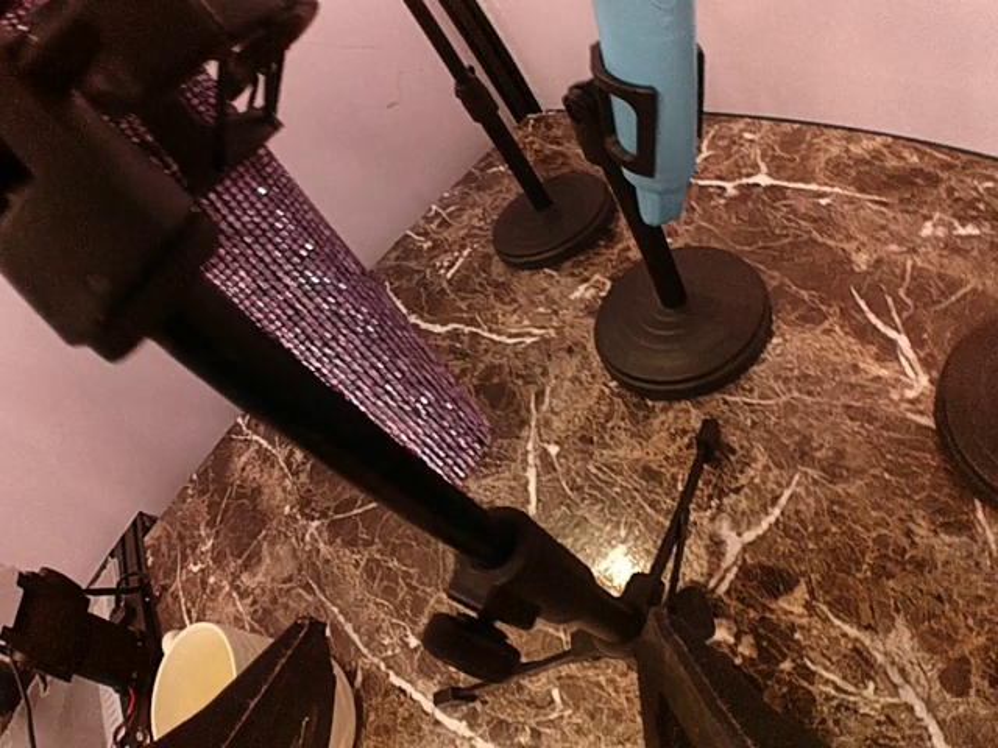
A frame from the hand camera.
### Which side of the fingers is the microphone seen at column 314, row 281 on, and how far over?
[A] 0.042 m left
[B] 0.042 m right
A

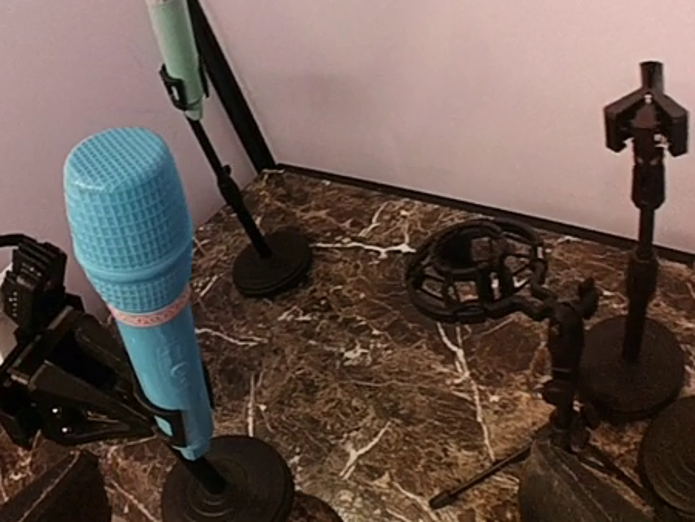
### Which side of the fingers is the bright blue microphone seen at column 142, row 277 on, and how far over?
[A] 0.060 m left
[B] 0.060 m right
A

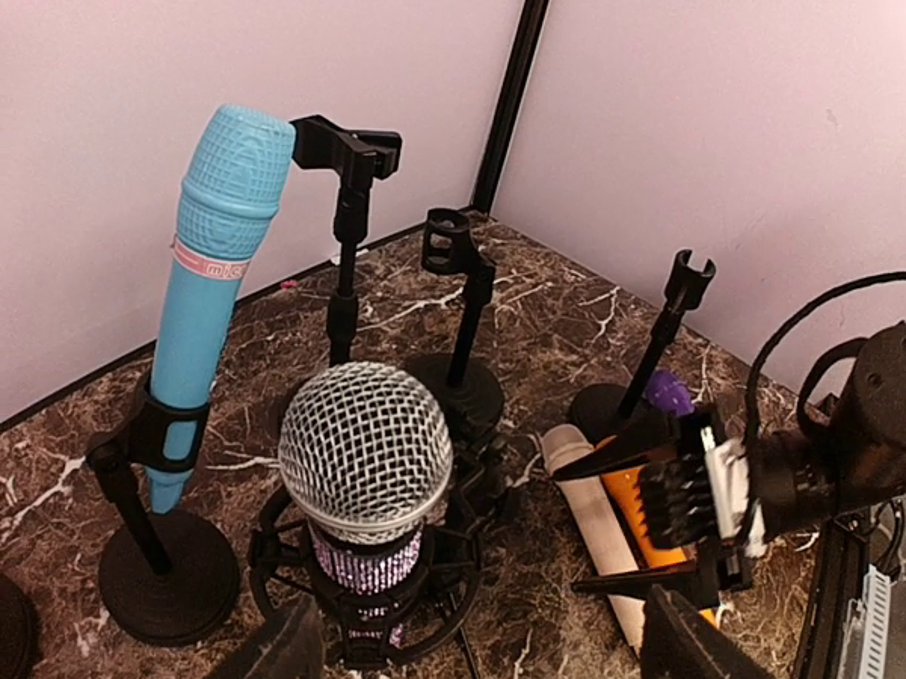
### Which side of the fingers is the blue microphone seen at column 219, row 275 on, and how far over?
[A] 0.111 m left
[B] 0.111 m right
A

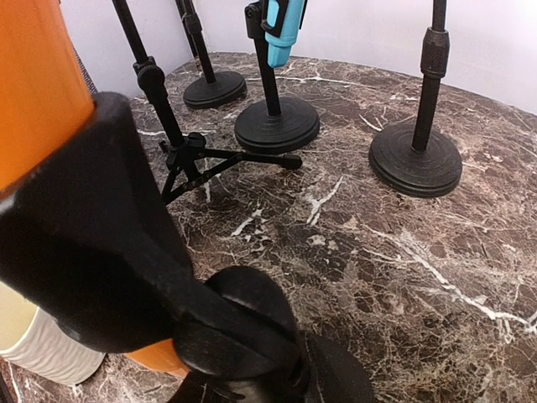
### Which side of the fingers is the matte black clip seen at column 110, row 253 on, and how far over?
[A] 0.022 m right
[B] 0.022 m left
B

